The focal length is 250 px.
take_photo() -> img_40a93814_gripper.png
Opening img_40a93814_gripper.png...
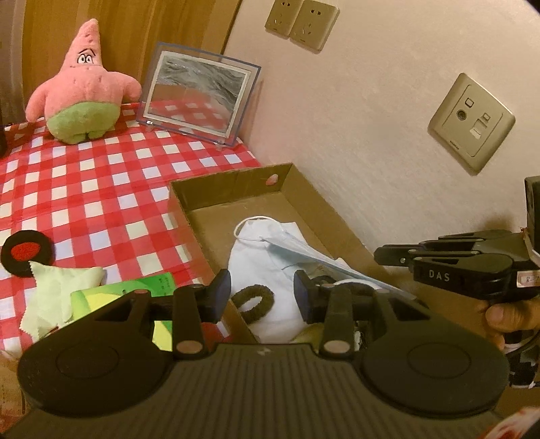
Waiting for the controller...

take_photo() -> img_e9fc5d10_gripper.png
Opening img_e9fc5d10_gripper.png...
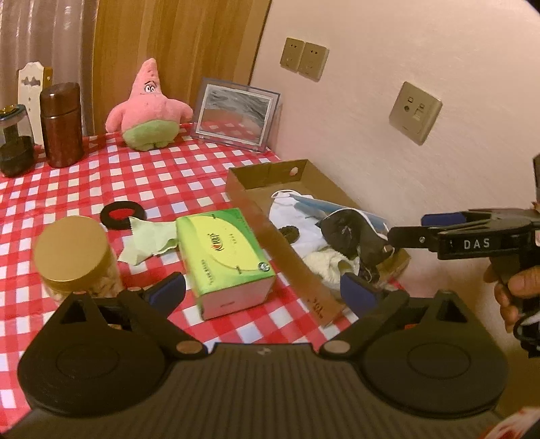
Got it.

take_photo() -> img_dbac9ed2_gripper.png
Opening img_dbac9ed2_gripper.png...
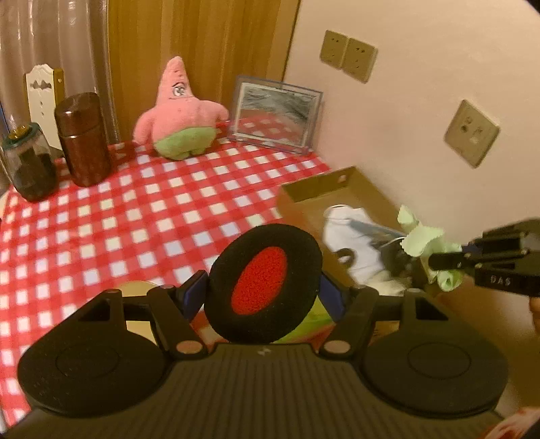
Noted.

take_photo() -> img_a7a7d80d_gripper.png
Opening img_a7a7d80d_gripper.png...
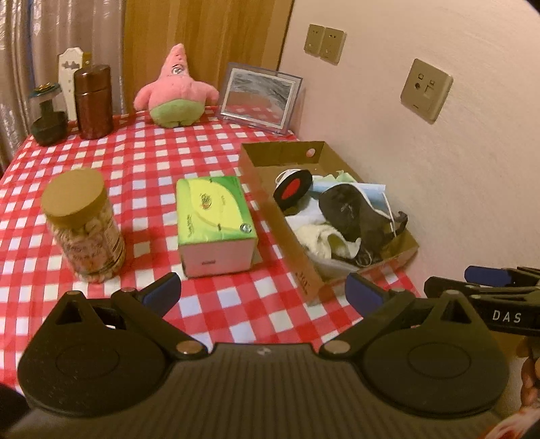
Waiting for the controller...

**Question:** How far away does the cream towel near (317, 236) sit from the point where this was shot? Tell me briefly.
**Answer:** Close to 32.7 centimeters.

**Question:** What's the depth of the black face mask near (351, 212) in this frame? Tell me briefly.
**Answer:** It's roughly 37.1 centimeters from the lens.

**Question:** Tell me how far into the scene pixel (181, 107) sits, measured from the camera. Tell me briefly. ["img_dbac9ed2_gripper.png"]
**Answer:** It's about 49.2 centimeters away.

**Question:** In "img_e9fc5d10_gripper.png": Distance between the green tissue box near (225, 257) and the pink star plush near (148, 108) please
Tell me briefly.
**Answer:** About 43.4 centimeters apart.

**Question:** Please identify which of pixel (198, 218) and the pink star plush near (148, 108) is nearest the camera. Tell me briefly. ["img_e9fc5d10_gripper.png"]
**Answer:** It looks like pixel (198, 218) is nearer.

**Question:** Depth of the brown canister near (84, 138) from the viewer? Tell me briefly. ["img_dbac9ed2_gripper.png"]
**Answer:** Approximately 39.9 centimeters.

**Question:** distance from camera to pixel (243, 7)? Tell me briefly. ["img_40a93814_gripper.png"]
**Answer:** Roughly 44.4 centimeters.

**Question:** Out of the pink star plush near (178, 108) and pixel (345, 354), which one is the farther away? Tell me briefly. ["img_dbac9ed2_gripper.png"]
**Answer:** The pink star plush near (178, 108), by depth.

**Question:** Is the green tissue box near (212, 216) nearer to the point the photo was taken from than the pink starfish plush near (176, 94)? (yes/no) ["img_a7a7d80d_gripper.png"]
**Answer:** yes

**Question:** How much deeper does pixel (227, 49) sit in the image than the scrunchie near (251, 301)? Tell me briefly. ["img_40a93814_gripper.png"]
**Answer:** About 26.8 centimeters further away.

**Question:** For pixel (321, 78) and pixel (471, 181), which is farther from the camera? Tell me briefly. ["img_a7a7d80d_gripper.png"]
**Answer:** I'd go with pixel (321, 78).

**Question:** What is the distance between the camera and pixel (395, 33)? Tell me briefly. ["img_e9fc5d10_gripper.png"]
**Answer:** 32.7 centimeters.

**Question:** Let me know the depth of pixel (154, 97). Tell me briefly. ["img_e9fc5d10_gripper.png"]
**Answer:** Maybe 52.7 centimeters.

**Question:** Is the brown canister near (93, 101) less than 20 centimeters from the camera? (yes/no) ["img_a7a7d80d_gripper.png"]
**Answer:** no

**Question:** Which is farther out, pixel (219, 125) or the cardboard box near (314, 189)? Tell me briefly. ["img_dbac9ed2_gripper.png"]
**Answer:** Probably pixel (219, 125).

